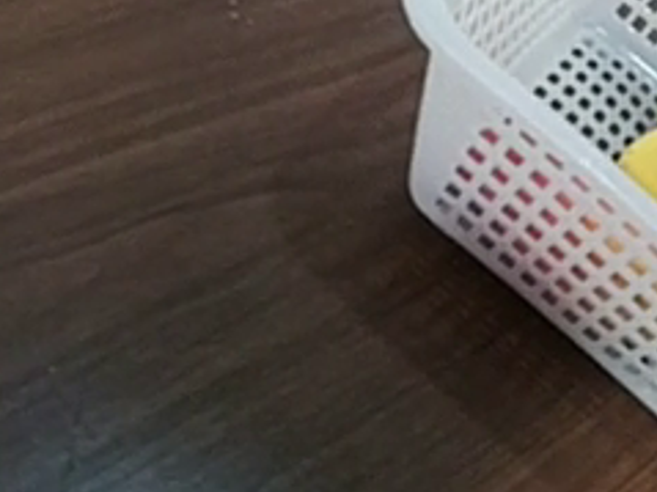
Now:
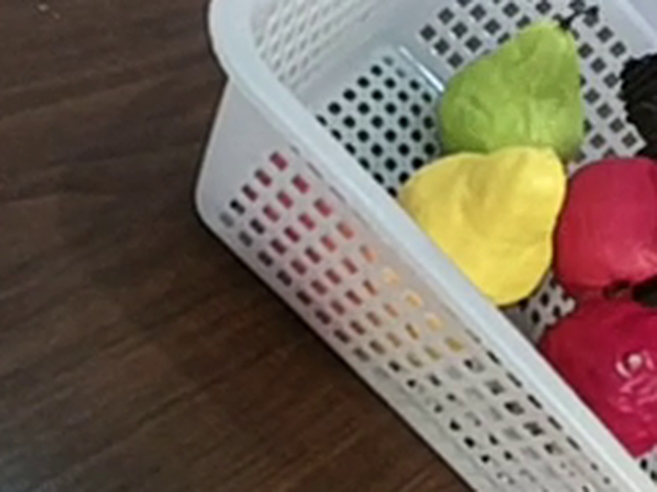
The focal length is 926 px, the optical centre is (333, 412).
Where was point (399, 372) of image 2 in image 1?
[632, 348]
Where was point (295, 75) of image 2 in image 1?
[497, 53]
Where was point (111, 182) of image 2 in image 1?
[323, 178]
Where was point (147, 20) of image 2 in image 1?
[341, 20]
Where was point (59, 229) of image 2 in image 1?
[274, 227]
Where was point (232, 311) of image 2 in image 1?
[457, 299]
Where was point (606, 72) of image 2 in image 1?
out of view
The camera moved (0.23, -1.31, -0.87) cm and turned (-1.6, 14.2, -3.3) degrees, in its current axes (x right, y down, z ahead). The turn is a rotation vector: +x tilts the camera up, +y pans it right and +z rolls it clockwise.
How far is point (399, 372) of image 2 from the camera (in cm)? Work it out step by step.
In image 1: (632, 348)
Lens distortion: too large to triangulate
Depth by eye ≈ 34.9 cm
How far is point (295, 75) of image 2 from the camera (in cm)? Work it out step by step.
In image 1: (497, 53)
Lens distortion: too large to triangulate
Depth by eye ≈ 37.9 cm
